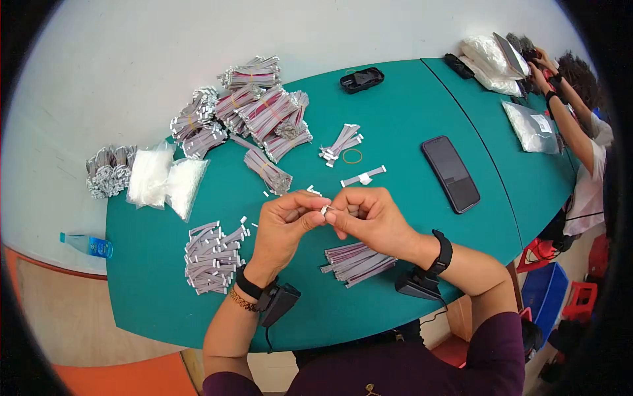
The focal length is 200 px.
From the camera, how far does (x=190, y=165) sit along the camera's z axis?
16.05 inches

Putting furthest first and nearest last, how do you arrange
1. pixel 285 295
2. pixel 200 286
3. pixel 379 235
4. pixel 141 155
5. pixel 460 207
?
pixel 141 155
pixel 200 286
pixel 460 207
pixel 285 295
pixel 379 235

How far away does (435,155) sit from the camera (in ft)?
1.123

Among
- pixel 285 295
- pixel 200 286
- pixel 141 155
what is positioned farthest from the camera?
pixel 141 155

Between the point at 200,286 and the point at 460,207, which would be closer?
the point at 460,207

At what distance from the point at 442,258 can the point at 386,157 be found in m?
0.220

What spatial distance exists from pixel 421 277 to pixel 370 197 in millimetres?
135

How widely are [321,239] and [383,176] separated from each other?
0.159 meters

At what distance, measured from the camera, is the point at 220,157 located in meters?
0.433

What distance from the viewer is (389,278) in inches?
11.85

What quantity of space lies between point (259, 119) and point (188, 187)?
0.741 feet

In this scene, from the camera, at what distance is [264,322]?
24.3 centimetres

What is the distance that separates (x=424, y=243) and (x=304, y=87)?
1.454ft

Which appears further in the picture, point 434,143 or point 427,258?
point 434,143

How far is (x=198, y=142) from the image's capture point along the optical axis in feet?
1.346

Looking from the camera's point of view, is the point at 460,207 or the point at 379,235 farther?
the point at 460,207

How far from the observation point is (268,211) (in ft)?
0.815

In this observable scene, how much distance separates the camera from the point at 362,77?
0.428 m

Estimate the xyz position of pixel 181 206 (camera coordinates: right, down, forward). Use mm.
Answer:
(-294, 31, 398)

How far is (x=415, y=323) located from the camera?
395mm

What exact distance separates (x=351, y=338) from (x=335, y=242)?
18.1 cm

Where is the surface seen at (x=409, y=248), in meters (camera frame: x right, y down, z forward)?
(0.119, 0.066, 0.213)

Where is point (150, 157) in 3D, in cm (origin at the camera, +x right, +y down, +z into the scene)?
(-37.5, -8.3, 36.5)
